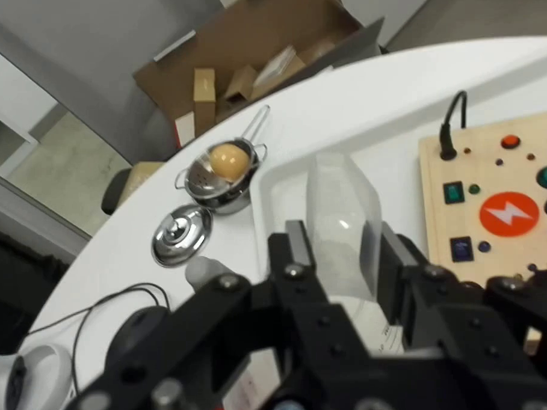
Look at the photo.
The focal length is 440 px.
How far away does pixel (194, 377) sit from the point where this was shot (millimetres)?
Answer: 101
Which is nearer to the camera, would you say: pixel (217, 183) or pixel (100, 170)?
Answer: pixel (217, 183)
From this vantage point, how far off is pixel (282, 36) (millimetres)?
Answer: 901
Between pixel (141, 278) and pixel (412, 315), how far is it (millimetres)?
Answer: 488
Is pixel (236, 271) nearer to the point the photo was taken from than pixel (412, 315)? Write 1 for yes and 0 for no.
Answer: 0
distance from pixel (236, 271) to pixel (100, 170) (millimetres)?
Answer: 2070
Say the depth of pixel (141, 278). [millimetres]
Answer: 569
